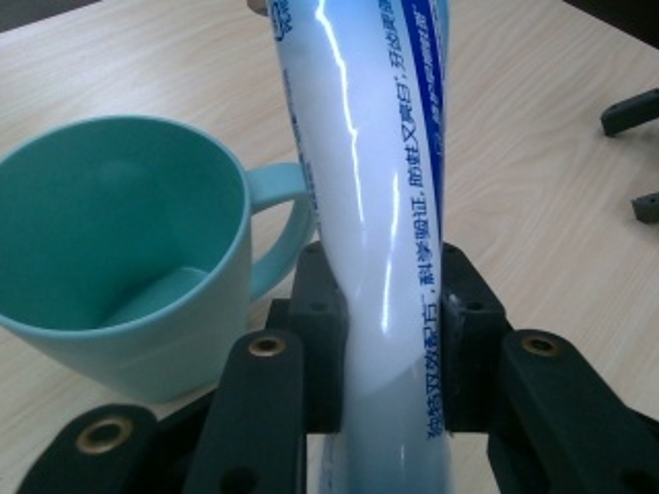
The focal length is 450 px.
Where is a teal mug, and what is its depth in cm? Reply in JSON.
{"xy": [103, 256], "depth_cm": 19.7}
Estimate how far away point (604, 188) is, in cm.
31.4
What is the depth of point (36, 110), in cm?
29.7
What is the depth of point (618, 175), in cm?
32.3
